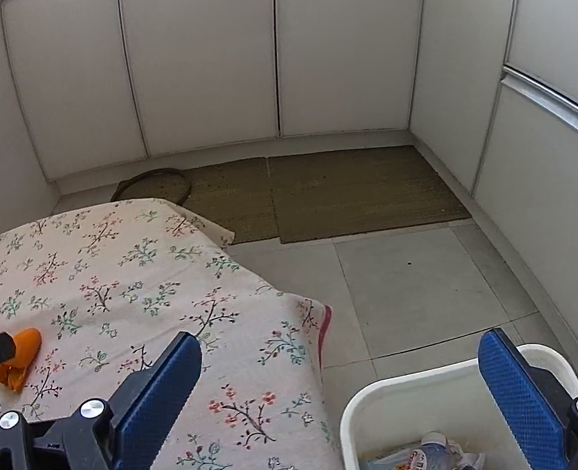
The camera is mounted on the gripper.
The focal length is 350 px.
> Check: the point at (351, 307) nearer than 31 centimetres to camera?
Nope
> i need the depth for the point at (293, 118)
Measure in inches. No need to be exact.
38 inches from the camera.
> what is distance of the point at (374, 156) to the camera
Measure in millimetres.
Estimated at 1033 millimetres.
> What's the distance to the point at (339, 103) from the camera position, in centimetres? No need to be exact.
Its depth is about 94 centimetres.
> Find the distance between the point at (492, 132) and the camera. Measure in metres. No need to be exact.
It's 0.59 metres away.
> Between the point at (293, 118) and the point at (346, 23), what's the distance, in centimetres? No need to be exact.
The distance is about 31 centimetres.
